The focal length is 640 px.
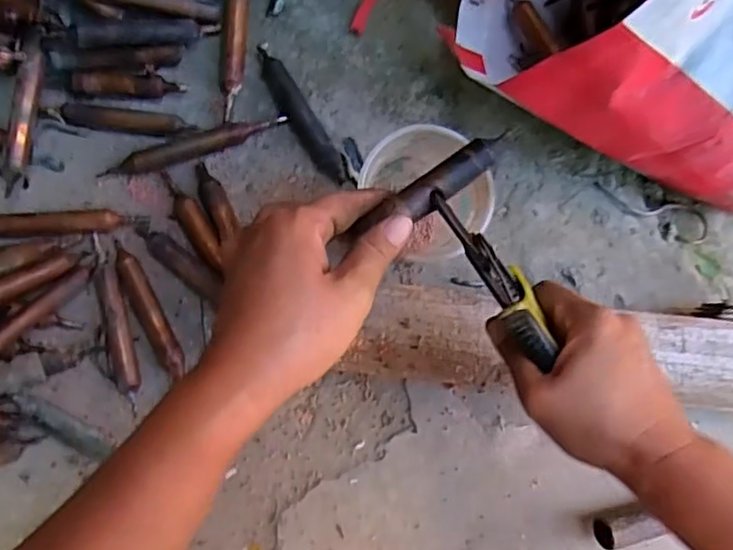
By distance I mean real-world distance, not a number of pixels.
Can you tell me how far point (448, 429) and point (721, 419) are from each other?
0.255 m

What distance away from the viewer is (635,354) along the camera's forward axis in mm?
358

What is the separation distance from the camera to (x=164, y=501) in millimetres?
265

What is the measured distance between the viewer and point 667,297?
0.579 m

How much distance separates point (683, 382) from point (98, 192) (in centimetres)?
49.7

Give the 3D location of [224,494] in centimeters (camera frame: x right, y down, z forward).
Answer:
(-11.4, 17.6, 50.9)

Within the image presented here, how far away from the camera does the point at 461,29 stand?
21.14 inches

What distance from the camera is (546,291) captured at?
0.389 metres

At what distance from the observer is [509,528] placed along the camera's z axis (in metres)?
0.530

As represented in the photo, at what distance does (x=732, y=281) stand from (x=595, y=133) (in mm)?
239

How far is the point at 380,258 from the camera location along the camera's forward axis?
32.6 cm

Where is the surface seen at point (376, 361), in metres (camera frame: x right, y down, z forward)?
(0.007, 0.066, 0.487)

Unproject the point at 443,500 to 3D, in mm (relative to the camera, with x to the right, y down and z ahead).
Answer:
(63, 183, 523)

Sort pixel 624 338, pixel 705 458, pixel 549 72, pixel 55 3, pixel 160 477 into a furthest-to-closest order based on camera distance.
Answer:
pixel 55 3
pixel 549 72
pixel 624 338
pixel 705 458
pixel 160 477

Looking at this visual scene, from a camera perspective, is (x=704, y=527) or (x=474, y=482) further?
(x=474, y=482)

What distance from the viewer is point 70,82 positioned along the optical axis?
51.8 cm

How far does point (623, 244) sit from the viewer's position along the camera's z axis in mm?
572

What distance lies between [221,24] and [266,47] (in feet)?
0.136

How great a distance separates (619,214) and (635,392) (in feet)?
0.874

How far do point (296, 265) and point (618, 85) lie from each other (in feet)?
0.925

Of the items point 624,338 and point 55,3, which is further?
point 55,3

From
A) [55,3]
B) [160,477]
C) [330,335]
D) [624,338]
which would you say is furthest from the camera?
[55,3]

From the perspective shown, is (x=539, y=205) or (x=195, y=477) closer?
(x=195, y=477)
